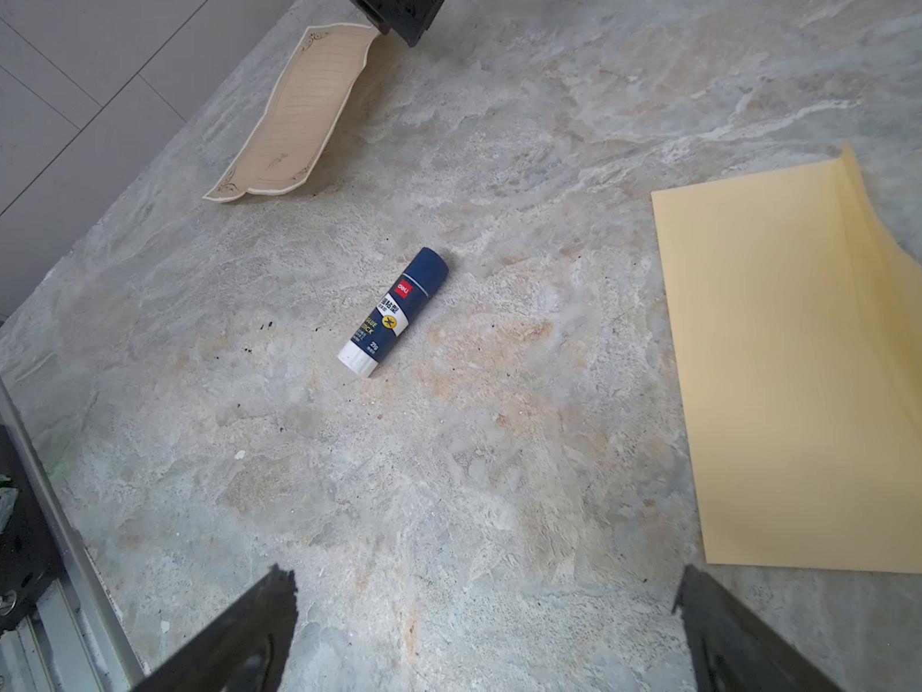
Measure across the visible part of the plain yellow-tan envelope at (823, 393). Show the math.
True span ≈ 21.7 cm
Edge pixels: (774, 171), (863, 569)
Apparent span = √((863 − 774)² + (569 − 171)²) = 408 px
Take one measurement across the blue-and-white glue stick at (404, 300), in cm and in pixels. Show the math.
True span ≈ 9.6 cm
Edge pixels: (351, 368), (439, 257)
Apparent span = √((439 − 351)² + (368 − 257)²) = 142 px
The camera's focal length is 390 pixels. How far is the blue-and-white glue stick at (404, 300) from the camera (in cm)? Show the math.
Distance = focal length × true span ÷ apparent span = 390 × 9.6 ÷ 142 = 26.4 cm
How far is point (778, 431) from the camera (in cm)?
20.1
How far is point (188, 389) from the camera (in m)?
0.334
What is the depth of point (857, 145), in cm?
24.2
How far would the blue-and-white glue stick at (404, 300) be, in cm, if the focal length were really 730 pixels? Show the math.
Distance = focal length × true span ÷ apparent span = 730 × 9.6 ÷ 142 = 49.4 cm
